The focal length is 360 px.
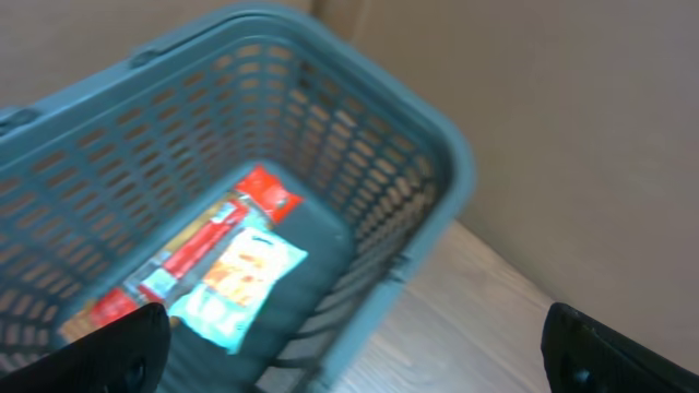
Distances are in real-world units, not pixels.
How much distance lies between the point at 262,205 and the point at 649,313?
58.7cm

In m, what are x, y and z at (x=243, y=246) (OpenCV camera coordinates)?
(-0.112, 0.050, 0.368)

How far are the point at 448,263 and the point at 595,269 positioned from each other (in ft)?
0.712

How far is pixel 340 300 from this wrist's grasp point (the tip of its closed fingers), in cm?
28.0

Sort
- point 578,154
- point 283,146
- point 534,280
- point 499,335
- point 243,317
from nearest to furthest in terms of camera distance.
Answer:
point 243,317, point 578,154, point 283,146, point 499,335, point 534,280

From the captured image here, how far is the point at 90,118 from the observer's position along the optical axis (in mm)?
290

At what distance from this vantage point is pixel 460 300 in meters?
0.584

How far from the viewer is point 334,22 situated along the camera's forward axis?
0.560 m

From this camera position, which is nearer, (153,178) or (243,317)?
(243,317)

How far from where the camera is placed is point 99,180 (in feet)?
1.114

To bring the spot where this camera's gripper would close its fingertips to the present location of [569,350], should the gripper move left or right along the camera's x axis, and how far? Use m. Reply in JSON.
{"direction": "right", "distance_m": 0.048}

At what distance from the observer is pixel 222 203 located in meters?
0.488

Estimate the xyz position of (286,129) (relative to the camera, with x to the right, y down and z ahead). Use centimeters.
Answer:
(-9.0, -9.5, 49.4)

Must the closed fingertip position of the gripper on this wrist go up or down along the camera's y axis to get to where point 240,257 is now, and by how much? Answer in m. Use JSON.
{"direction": "down", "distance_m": 0.027}

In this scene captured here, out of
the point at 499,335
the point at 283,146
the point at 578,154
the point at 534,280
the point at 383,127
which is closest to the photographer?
the point at 383,127

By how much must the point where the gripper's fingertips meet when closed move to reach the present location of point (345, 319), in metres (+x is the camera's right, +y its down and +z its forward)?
(-0.003, 0.058, 0.173)

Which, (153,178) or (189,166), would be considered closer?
(153,178)

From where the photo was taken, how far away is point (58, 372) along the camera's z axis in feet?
0.201

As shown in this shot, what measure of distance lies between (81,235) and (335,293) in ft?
0.927

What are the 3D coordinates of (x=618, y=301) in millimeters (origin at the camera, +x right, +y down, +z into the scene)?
(412, 160, 540)

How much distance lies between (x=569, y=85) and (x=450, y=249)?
1.057 feet

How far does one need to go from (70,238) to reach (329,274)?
0.306 m

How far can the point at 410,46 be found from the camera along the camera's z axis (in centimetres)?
50.3

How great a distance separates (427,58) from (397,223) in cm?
24.6

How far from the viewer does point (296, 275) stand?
1.641 ft

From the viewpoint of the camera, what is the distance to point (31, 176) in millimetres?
279

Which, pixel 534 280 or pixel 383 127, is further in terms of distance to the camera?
pixel 534 280
